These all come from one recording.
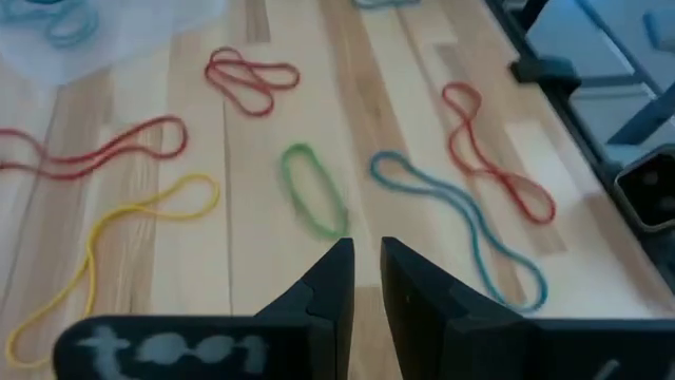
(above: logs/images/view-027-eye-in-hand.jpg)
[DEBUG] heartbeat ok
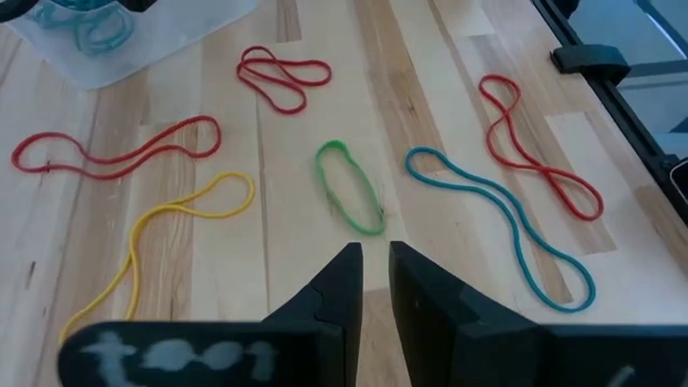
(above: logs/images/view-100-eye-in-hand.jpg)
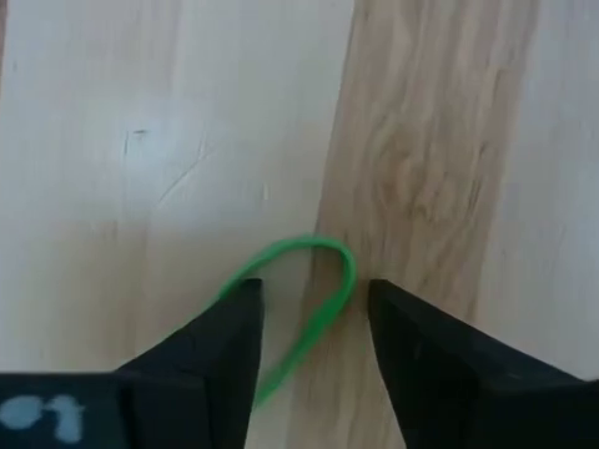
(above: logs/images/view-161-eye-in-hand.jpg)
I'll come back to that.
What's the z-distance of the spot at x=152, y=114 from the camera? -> 102 mm
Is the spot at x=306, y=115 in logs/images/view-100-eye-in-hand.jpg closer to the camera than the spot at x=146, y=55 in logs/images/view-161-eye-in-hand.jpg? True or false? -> false
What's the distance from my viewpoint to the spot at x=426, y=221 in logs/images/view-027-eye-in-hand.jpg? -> 231 mm
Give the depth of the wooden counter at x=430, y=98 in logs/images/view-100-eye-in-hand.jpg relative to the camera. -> 278 mm
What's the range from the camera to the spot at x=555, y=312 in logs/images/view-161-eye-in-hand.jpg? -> 114 mm
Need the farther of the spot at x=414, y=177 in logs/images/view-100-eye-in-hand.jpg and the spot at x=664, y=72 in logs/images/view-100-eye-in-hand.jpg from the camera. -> the spot at x=664, y=72 in logs/images/view-100-eye-in-hand.jpg
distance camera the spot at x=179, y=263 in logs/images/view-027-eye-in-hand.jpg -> 204 mm
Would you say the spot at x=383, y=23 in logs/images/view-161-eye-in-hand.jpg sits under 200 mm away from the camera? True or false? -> true
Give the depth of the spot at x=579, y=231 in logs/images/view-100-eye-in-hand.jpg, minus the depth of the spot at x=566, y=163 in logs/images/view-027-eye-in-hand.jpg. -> -40 mm
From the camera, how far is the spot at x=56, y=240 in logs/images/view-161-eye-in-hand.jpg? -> 105 mm
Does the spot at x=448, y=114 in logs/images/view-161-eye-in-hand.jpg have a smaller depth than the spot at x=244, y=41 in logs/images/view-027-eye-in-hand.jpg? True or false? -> true
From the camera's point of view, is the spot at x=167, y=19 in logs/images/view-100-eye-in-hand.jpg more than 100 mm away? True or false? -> true
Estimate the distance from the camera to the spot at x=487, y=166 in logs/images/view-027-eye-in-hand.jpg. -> 257 mm
